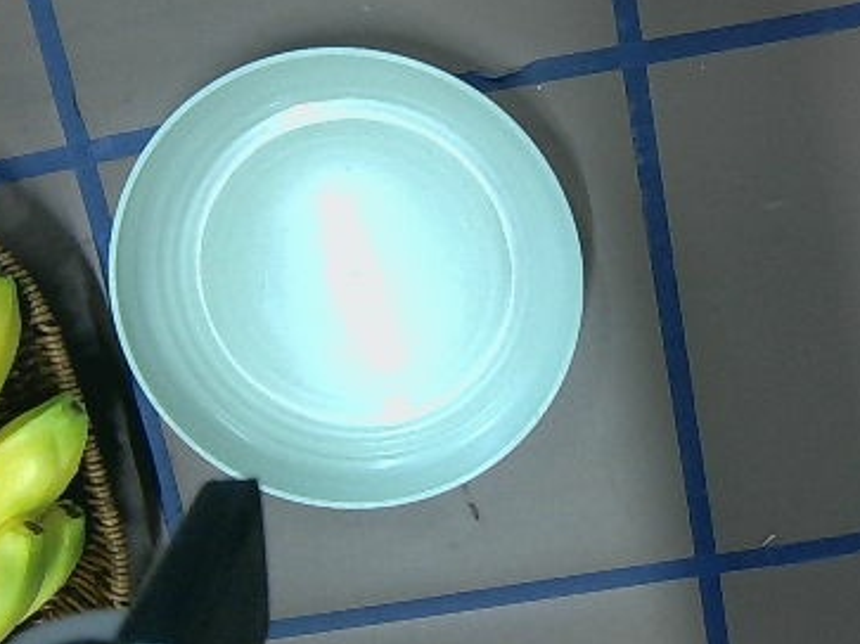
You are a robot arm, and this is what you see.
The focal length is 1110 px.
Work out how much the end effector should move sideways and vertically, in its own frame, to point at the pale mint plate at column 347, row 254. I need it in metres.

Go 0.091m to the left and 0.037m down.

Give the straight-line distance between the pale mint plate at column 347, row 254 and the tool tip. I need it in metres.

0.326m in a straight line.

